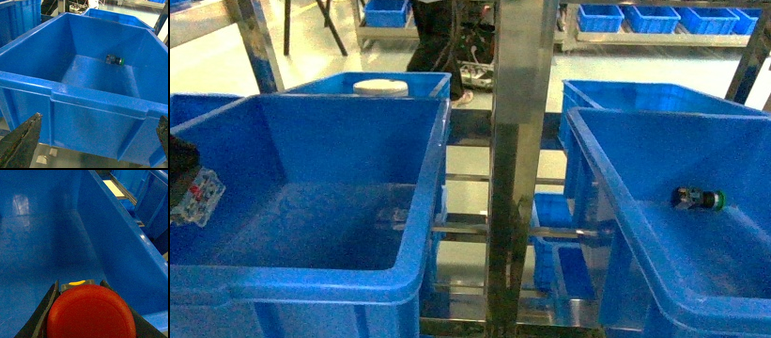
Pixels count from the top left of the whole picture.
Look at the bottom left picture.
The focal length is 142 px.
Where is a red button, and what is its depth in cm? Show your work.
Position in the image: (91, 313)
Edges: (49, 311), (130, 311)
Apparent size = 130 − 49 = 81 px
Physical size ≈ 3.8 cm
Distance from the camera = focal length × physical size ÷ apparent size = 142 × 3.8 ÷ 81 = 6.7 cm
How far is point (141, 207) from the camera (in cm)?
54.1
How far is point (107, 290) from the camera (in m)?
0.070
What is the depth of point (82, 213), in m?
0.508
